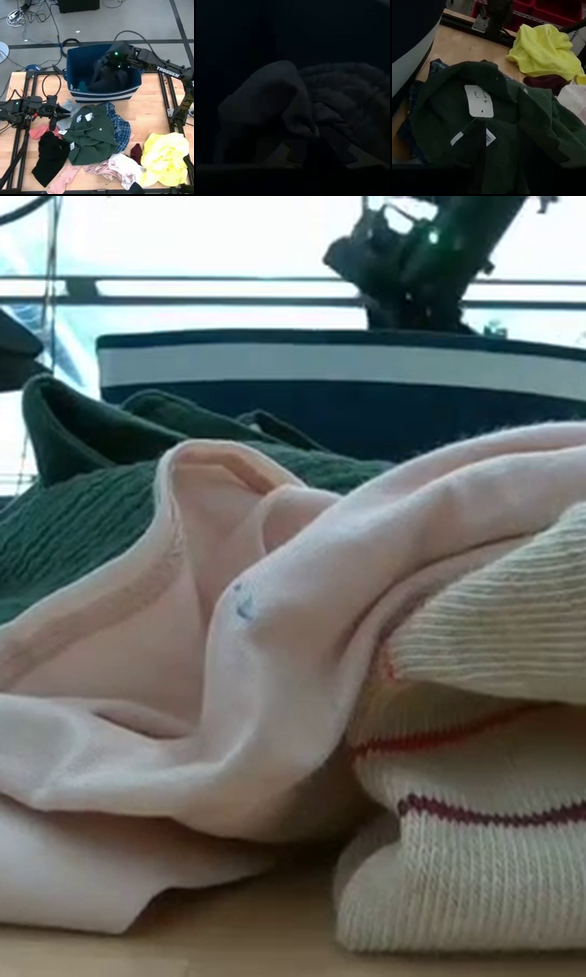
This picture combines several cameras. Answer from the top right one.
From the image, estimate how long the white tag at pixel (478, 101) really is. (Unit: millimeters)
Roughly 43 millimeters.
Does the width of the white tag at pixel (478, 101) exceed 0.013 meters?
Yes.
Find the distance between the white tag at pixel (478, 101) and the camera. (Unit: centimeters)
Roughly 21.6 centimeters.
